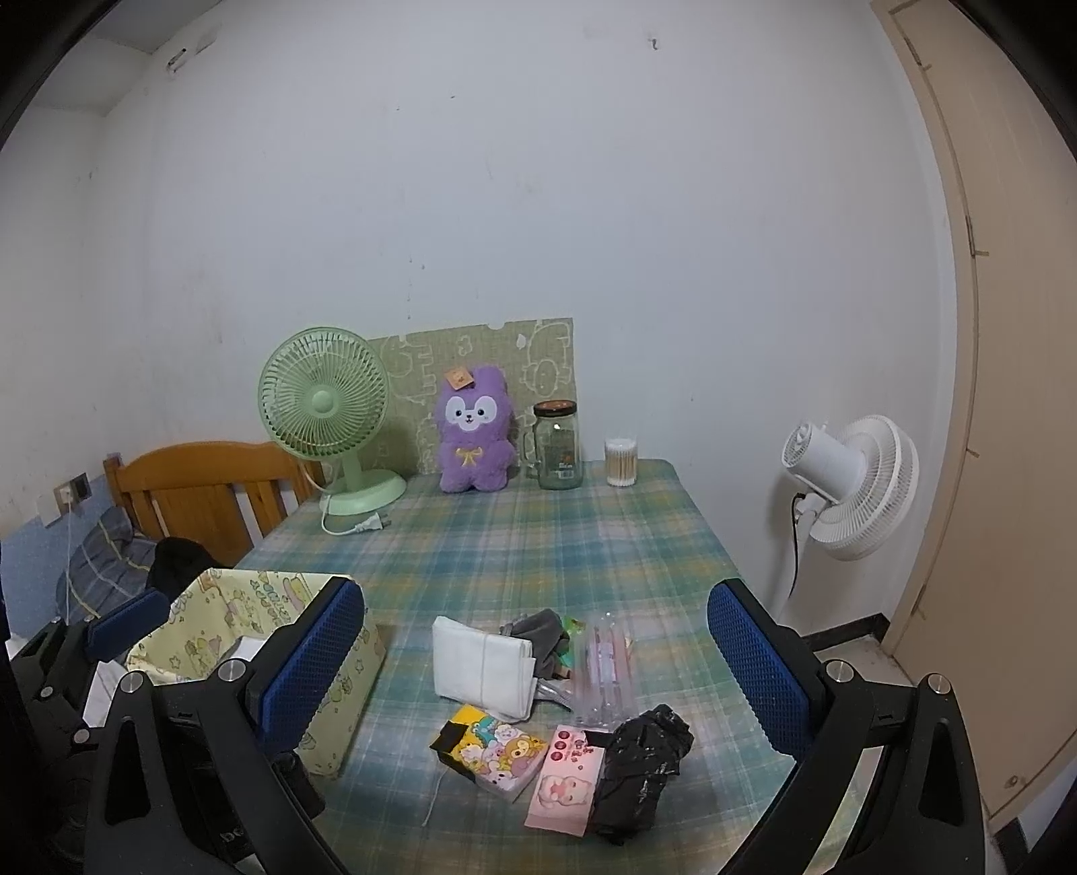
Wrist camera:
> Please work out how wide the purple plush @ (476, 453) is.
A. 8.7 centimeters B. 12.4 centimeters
B. 12.4 centimeters
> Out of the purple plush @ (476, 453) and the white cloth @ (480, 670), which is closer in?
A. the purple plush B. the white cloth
B. the white cloth
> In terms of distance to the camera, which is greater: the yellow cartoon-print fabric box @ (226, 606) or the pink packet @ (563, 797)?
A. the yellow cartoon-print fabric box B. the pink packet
A. the yellow cartoon-print fabric box
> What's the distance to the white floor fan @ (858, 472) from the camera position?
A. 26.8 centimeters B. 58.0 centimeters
B. 58.0 centimeters
